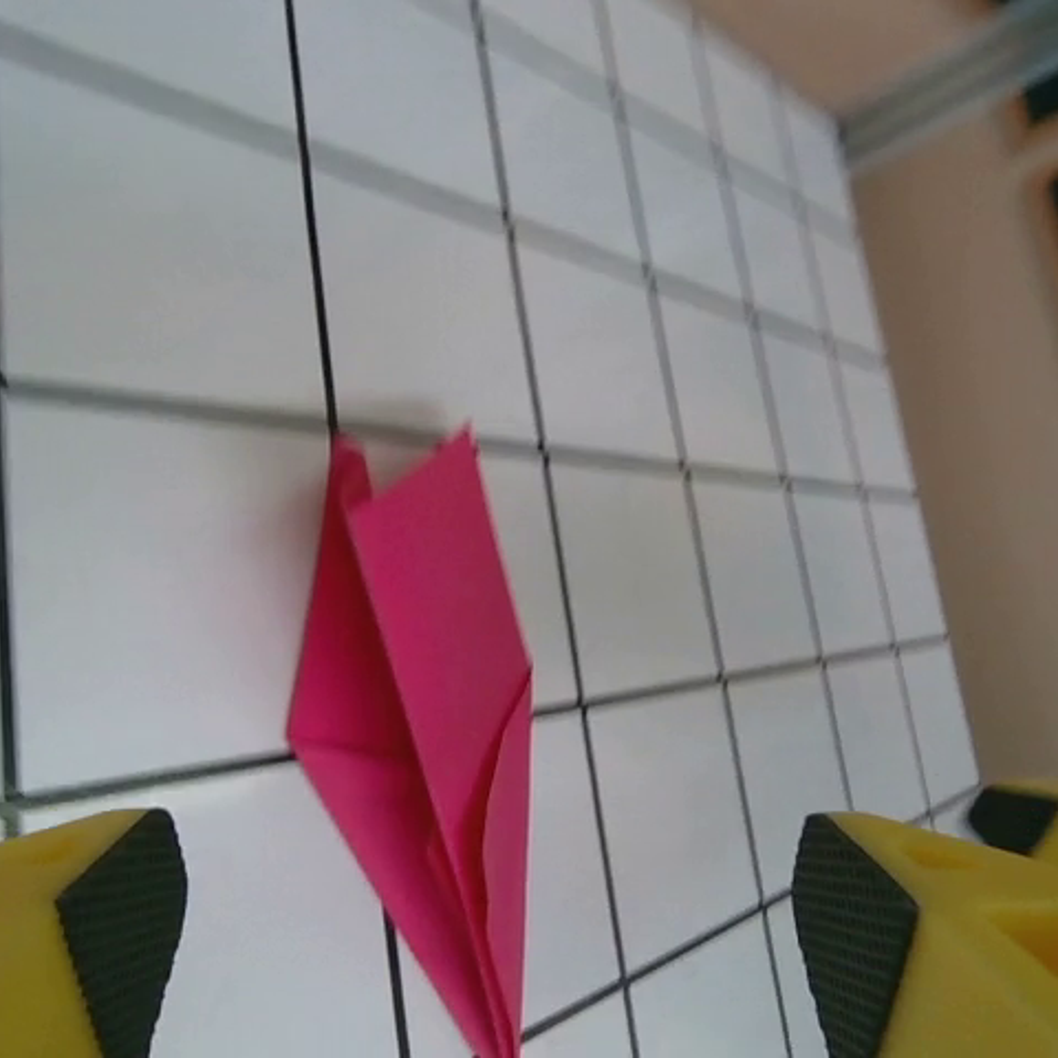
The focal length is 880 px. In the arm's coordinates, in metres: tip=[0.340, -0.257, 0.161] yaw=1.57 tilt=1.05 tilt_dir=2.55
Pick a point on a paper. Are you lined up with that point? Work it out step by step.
Paper: pixel (408, 710)
Going straight down, the gripper lands at: (29, 845)
Offset right in the picture ~ 0.082 m
Offset up in the picture ~ 0.035 m
Picture right, in the arm's axes = (cos(yaw), sin(yaw)) = (cos(1.57), sin(1.57)) = (0.001, 1.000)
Picture up, in the arm's axes = (-sin(yaw), cos(yaw)) = (-1.000, 0.001)
Move = offset right * picture right + offset up * picture up = 0.082 * (0.001, 1.000) + 0.035 * (-1.000, 0.001) = (-0.035, 0.082) m
Target = tip + move = (0.340, -0.257) + (-0.035, 0.082) = (0.305, -0.175) m
Distance to move = sqrt((-0.035)**2 + 0.082**2) = 0.089 m
Lined up (within 0.02 m)? 0.089 >= 0.02, so no
